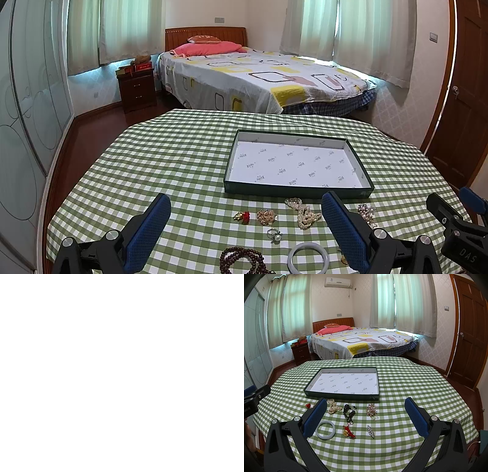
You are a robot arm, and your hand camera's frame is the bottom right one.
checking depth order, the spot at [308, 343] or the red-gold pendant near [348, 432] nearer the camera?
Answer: red-gold pendant near [348, 432]
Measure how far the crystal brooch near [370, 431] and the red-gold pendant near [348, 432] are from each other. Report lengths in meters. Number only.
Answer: 0.07
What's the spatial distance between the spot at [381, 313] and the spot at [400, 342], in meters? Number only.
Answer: 1.11
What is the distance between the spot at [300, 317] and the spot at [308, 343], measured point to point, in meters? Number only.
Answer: 0.80
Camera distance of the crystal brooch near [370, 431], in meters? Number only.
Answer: 0.24
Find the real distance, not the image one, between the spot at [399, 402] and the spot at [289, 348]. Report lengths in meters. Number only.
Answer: 2.79
